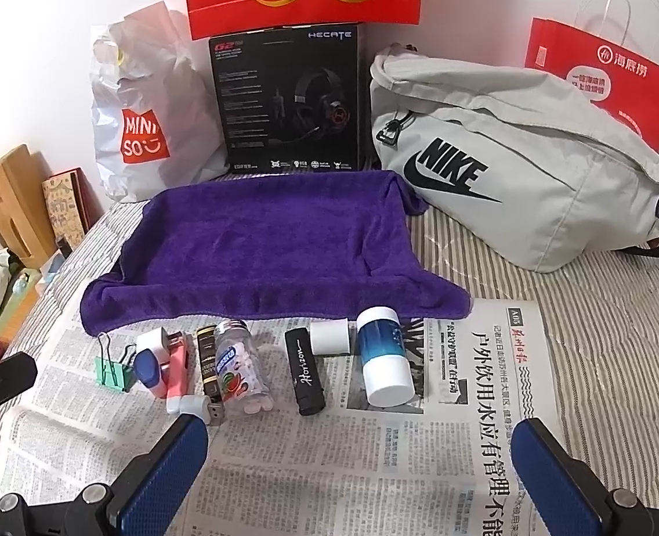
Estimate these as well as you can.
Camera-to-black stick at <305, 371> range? 10.8 inches
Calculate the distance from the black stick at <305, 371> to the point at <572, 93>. 15.2 inches
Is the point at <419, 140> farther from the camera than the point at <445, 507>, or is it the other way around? the point at <419, 140>
